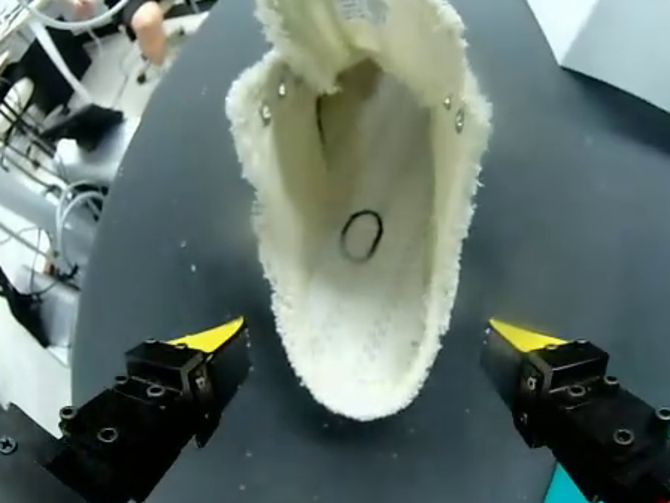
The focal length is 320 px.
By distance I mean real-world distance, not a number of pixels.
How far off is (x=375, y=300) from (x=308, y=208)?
0.193 ft

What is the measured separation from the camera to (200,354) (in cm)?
8.3

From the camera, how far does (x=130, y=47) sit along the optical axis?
131.4cm

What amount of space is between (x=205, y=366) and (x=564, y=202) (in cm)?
23.4

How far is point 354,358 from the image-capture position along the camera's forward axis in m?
0.151

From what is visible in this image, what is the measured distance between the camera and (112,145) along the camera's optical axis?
72.8 cm

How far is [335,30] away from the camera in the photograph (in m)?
0.116

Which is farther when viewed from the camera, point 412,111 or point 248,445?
point 412,111

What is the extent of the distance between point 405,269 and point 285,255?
0.227 feet

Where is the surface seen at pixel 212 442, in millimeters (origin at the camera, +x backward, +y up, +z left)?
(-158, -118, 77)

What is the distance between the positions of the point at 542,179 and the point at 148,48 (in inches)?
53.64

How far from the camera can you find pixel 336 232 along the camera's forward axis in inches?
6.94

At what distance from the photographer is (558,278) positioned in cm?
16.9

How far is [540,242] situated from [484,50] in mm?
186

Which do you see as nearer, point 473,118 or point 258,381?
point 473,118

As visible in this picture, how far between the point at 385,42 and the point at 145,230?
0.193 metres

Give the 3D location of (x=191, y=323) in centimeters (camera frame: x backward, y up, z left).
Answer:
(-17.8, -4.5, 8.8)

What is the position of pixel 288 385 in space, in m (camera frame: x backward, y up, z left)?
(-0.166, -0.076, 0.027)

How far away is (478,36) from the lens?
0.748 feet

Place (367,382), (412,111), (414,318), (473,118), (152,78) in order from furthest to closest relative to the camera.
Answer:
(152,78), (412,111), (414,318), (367,382), (473,118)

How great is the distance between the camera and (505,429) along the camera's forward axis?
14.9 cm

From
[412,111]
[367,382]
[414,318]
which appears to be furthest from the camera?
[412,111]

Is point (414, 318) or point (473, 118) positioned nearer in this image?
point (473, 118)
